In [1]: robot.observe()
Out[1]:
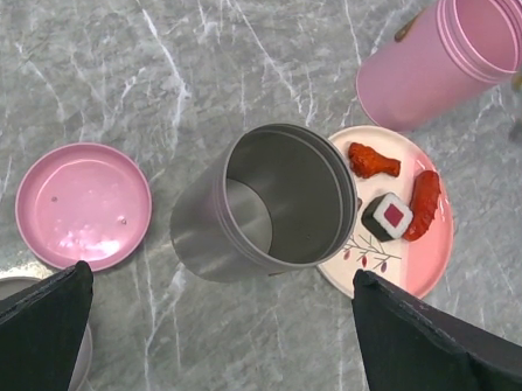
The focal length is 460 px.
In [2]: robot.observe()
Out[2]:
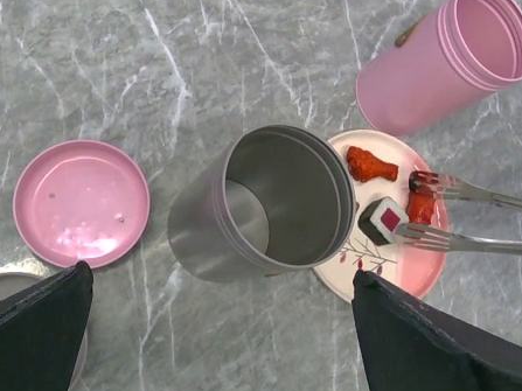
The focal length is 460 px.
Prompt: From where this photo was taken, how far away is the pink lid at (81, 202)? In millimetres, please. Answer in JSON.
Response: {"estimate_mm": 400}

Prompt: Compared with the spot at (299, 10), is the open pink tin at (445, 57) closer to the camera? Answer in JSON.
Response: {"estimate": true}

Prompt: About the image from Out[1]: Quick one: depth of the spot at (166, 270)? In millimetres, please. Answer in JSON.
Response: {"estimate_mm": 425}

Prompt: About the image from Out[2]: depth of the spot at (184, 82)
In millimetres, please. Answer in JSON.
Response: {"estimate_mm": 480}

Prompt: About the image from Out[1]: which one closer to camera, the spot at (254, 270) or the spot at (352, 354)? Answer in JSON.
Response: {"estimate": "spot at (254, 270)"}

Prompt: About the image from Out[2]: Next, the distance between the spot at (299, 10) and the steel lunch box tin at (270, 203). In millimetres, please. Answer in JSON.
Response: {"estimate_mm": 260}

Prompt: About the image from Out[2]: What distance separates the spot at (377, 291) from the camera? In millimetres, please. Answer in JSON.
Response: {"estimate_mm": 124}

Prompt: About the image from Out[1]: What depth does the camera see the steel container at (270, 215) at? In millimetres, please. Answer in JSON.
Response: {"estimate_mm": 471}

